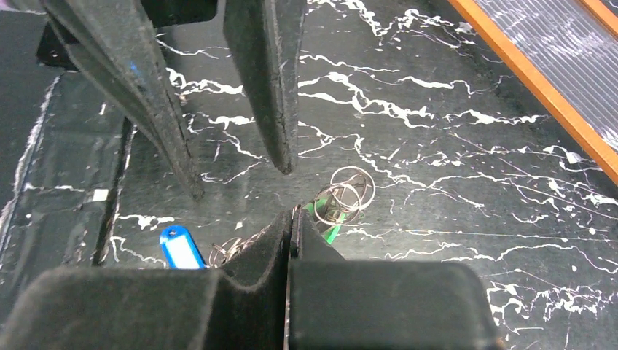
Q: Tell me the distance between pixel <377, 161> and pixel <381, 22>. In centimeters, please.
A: 17.2 centimeters
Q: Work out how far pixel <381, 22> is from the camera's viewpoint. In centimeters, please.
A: 35.9 centimeters
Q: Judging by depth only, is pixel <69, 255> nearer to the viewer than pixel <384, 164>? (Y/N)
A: Y
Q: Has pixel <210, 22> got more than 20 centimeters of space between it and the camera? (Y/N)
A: Y
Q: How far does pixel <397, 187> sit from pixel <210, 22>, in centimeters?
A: 25.1 centimeters
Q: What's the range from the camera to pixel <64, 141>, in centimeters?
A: 26.2 centimeters
